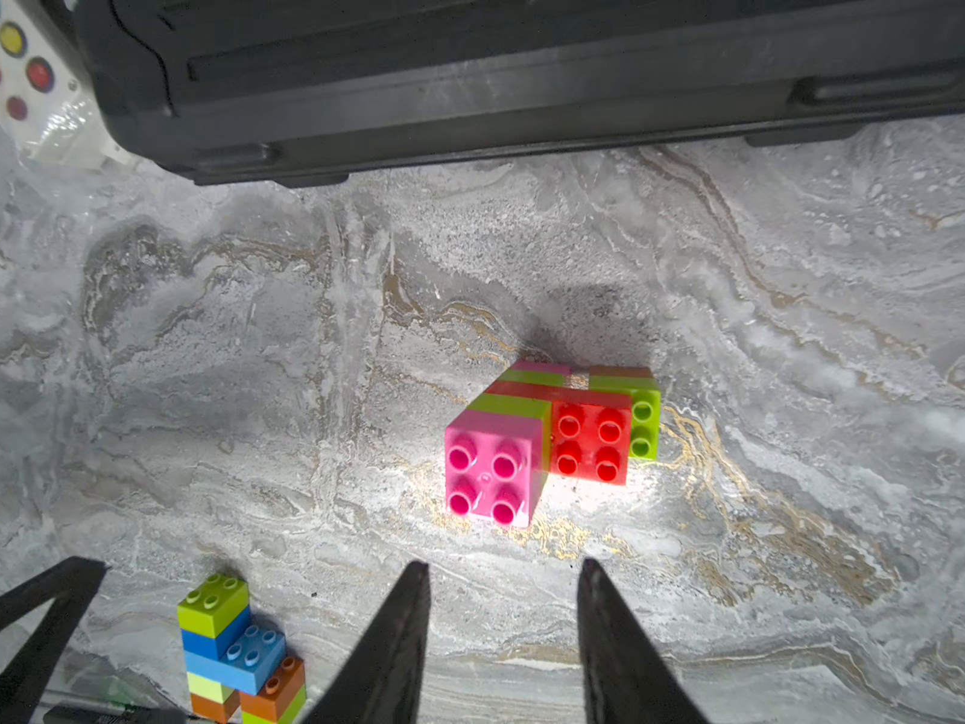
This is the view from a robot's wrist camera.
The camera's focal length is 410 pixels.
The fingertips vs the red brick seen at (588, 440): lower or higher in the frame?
lower

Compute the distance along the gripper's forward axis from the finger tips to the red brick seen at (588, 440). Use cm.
7.3

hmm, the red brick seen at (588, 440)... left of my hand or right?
right

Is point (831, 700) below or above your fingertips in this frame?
below

